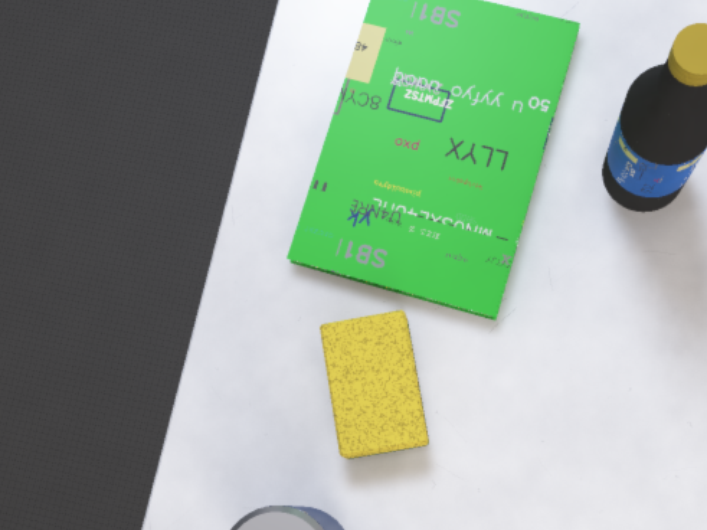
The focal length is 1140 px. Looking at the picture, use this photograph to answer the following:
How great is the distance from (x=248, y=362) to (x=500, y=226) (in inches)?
8.31

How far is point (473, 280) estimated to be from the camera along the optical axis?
822 millimetres

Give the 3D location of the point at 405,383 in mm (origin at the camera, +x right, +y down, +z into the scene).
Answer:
(36, 83, 794)

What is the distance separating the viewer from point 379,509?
0.810 meters

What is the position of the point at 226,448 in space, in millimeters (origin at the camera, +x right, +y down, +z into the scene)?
(-93, 135, 832)

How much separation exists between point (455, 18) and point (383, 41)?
5.8cm

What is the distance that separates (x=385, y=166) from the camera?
0.848 meters

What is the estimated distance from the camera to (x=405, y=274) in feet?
2.719

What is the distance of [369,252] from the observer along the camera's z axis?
2.741ft

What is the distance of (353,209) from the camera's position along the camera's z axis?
84.4cm

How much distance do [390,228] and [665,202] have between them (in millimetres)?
199

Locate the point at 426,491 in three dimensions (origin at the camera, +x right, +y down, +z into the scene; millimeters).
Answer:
(52, 162, 809)

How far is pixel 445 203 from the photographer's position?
2.746ft

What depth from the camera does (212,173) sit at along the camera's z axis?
167.1cm

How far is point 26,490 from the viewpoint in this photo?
5.251 feet
